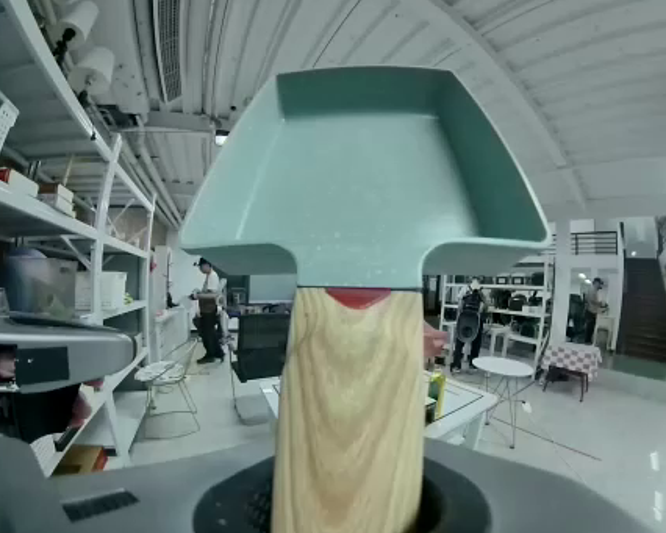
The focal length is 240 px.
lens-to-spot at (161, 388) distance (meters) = 2.19
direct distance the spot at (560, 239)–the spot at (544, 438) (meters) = 3.07
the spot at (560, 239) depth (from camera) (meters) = 2.86
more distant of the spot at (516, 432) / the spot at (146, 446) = spot at (516, 432)
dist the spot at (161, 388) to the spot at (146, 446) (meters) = 1.17
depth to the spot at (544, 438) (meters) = 1.26
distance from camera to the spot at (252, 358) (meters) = 1.83
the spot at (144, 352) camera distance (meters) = 1.69
